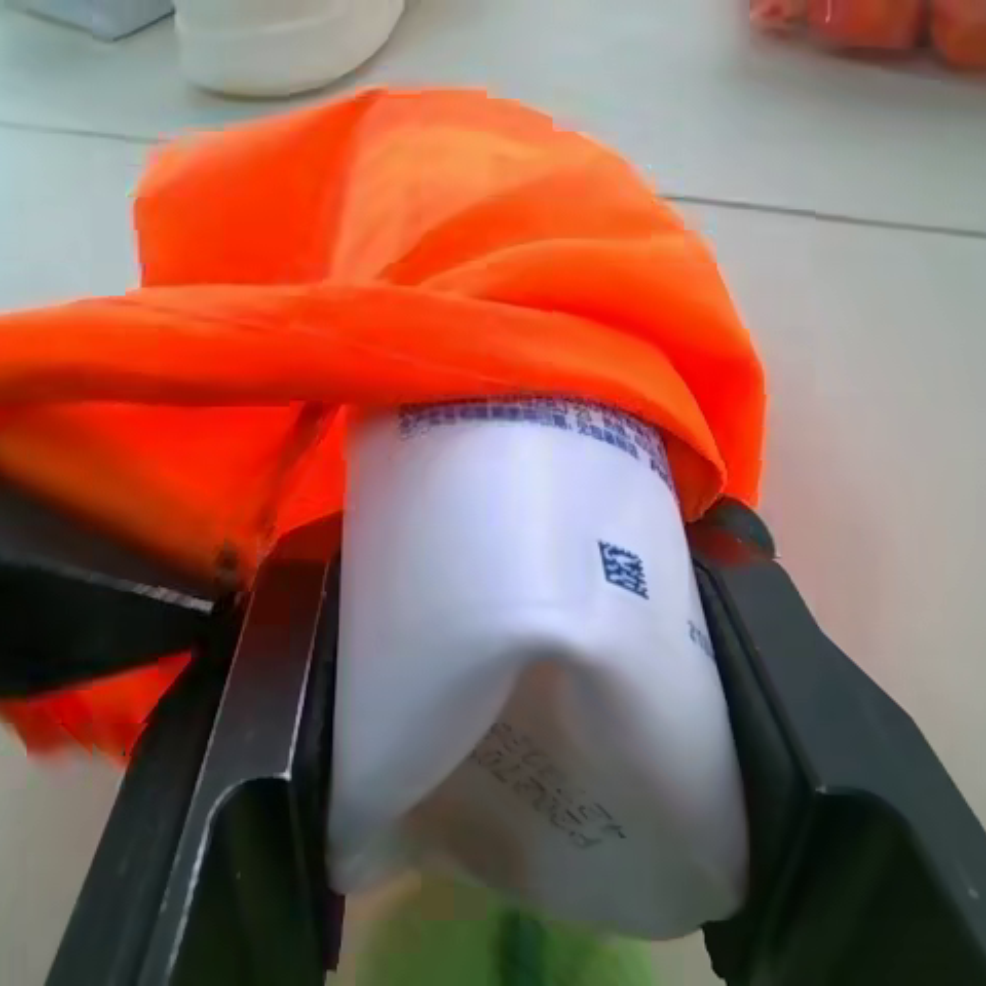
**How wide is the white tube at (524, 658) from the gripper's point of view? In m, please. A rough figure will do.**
0.03 metres.

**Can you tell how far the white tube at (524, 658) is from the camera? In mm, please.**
55 millimetres.

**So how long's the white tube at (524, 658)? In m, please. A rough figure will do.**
0.04 metres.

